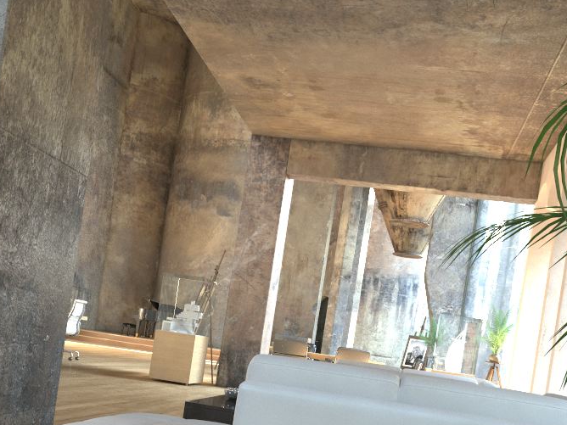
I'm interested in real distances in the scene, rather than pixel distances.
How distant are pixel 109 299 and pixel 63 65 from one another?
2250 cm

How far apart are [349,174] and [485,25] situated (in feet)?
14.6

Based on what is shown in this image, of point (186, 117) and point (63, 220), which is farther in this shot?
point (186, 117)

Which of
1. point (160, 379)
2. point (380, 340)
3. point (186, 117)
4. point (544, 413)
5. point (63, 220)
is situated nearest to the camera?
point (544, 413)

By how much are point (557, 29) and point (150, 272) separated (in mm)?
21762

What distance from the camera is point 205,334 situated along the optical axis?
117ft

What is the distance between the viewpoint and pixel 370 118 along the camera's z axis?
33.3 feet

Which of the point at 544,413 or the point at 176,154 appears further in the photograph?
the point at 176,154

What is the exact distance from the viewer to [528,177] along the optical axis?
430 inches

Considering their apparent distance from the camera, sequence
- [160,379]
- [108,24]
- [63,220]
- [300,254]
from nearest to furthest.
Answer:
[63,220]
[108,24]
[160,379]
[300,254]

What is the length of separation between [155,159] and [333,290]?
12305mm

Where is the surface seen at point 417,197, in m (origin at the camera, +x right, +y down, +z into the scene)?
(2.70, -0.28, 15.42)

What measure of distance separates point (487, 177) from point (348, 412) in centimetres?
920

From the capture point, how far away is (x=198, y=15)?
7.83 meters

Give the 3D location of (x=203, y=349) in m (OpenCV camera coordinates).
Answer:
(-1.18, 1.98, 10.78)

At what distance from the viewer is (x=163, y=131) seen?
2781 centimetres

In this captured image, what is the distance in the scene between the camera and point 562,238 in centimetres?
887

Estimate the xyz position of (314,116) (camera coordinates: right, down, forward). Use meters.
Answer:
(0.41, -1.25, 10.42)

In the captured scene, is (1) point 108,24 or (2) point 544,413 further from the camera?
(1) point 108,24

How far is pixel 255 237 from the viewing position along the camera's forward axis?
37.4 ft

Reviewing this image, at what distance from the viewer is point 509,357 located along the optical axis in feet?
85.3

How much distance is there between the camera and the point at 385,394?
243 cm

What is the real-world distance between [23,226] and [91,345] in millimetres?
16650
